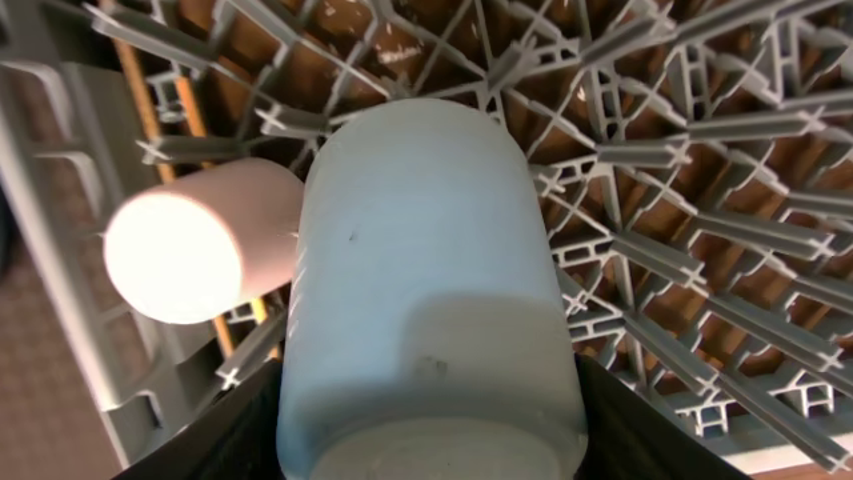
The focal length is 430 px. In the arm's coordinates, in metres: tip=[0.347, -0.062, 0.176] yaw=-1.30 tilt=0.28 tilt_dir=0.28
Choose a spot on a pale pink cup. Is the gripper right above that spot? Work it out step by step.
Pale pink cup: at (200, 238)
Spot straight below the gripper: (421, 397)
Gap right in the image ≈ -0.087 m
Gap up in the image ≈ 0.022 m
Image right, in the arm's axes = (cos(yaw), sin(yaw)) = (cos(-1.30), sin(-1.30)) = (0.267, -0.964)
Image up, in the arm's axes = (-sin(yaw), cos(yaw)) = (0.964, 0.267)
Move = gap right × image right + gap up × image up = -0.087 × (0.267, -0.964) + 0.022 × (0.964, 0.267) = (-0.002, 0.090) m
Target = tip + move = (0.347, -0.062) + (-0.002, 0.090) = (0.345, 0.028) m
Distance to move = √((-0.002)² + 0.090²) = 0.090 m
Lined up (within 0.02 m)? 0.090 ≥ 0.02, so no
